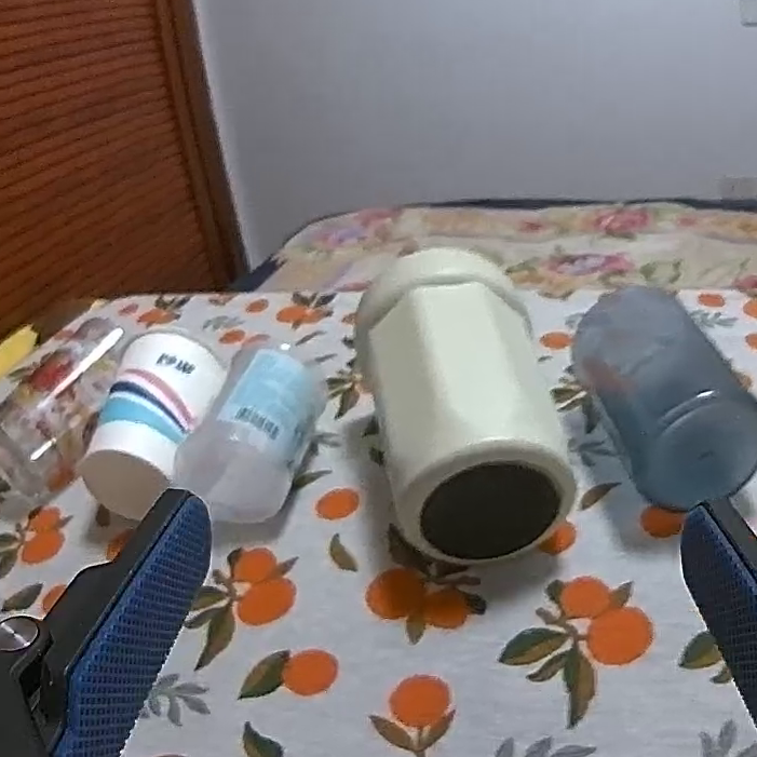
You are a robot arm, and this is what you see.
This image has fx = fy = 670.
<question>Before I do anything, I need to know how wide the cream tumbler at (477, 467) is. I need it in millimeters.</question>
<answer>67 millimeters.</answer>
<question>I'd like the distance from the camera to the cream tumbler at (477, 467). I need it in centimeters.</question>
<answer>22.6 centimeters.</answer>
